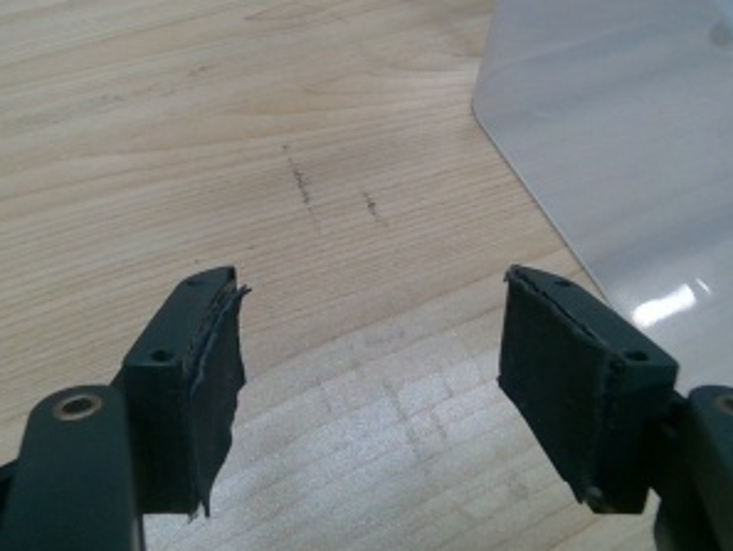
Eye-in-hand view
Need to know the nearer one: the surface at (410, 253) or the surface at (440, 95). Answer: The surface at (410, 253)
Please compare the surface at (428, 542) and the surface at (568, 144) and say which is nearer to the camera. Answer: The surface at (428, 542)
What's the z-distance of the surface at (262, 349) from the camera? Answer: 165 mm
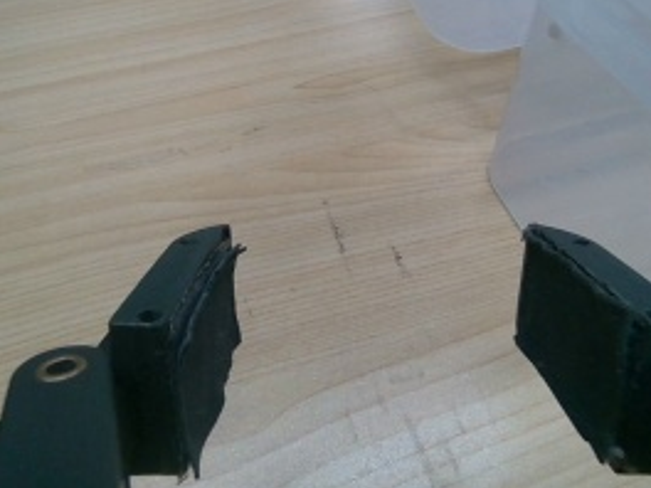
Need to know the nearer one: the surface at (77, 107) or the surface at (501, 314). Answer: The surface at (501, 314)
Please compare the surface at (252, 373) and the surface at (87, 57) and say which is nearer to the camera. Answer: The surface at (252, 373)
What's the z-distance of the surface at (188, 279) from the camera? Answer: 81 mm
